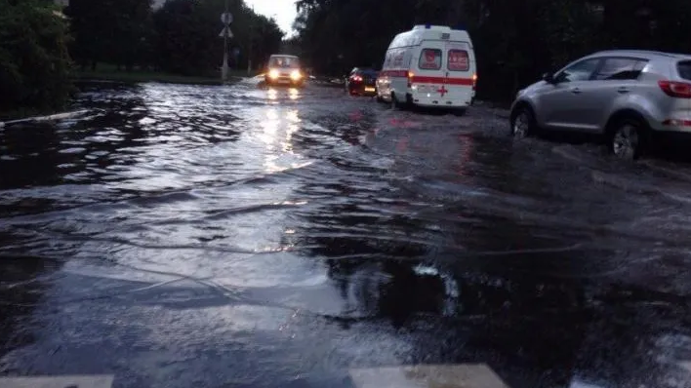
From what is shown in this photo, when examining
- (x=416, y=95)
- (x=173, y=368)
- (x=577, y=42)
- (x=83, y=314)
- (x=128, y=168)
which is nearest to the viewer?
(x=173, y=368)

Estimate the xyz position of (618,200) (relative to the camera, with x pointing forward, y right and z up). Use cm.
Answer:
(961, 309, -7)

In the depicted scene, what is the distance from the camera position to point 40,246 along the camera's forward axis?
6.68m

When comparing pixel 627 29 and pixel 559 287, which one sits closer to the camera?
pixel 559 287

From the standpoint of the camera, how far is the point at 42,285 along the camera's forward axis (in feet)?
18.4

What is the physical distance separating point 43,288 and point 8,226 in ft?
6.85

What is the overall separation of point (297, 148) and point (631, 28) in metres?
19.0

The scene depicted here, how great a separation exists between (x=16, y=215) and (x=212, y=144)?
643 cm

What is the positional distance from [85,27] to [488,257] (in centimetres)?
4786

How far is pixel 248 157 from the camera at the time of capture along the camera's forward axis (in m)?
12.5

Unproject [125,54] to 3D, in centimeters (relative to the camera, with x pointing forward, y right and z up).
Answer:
(5409, -1411, 898)

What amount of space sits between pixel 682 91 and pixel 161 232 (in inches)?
322

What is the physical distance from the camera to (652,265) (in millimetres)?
6668

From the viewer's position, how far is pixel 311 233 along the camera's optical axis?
7443 millimetres

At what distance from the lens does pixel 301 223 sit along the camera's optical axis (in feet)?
25.7

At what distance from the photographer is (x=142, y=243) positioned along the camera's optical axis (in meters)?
6.85

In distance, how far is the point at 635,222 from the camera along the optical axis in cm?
835

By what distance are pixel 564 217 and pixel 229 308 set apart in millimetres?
4435

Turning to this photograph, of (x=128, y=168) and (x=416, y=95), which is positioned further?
(x=416, y=95)

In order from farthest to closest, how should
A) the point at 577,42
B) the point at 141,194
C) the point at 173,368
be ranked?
1. the point at 577,42
2. the point at 141,194
3. the point at 173,368

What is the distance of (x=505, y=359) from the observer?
14.7ft

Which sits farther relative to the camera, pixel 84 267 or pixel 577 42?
pixel 577 42

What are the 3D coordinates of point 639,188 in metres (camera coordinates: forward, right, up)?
(10.46, 3.63, 0.07)
